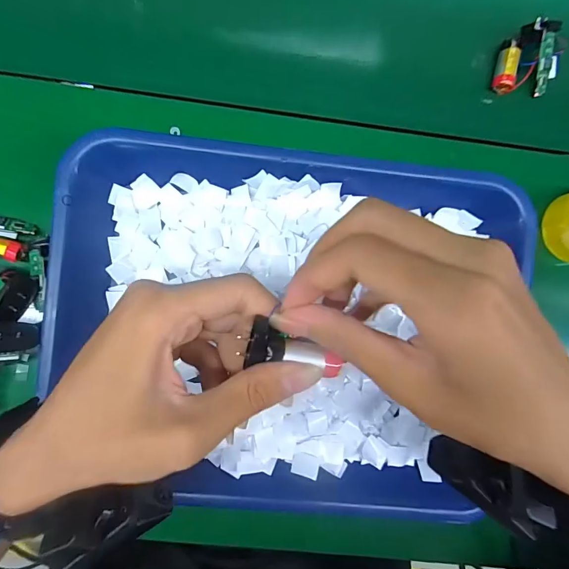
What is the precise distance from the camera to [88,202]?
0.259 meters

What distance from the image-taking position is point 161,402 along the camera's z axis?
14.4 cm

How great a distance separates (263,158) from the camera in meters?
0.257

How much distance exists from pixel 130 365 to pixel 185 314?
0.028 meters

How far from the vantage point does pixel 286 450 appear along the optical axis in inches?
10.68

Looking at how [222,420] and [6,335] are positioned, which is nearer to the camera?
[222,420]

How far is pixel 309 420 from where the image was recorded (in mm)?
274

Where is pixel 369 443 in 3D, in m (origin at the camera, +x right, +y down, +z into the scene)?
(0.065, 0.122, 0.279)

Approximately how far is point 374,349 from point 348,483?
171 mm

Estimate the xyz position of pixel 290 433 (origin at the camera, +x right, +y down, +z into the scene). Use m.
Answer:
(0.004, 0.112, 0.274)

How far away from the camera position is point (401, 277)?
0.126 metres

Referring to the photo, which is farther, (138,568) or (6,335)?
(138,568)

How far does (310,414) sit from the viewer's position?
27.5 centimetres

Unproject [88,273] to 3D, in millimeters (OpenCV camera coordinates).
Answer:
(-142, -8, 262)

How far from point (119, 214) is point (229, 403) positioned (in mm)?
192

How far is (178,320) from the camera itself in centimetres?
14.6

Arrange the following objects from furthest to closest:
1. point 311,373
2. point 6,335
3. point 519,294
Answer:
1. point 6,335
2. point 311,373
3. point 519,294

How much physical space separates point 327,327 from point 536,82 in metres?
0.296

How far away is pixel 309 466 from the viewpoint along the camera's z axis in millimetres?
270

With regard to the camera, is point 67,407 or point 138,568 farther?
point 138,568

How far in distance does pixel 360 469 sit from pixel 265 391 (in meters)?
0.168

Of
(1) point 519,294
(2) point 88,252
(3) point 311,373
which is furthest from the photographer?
(2) point 88,252

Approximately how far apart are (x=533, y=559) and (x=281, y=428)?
0.198 m
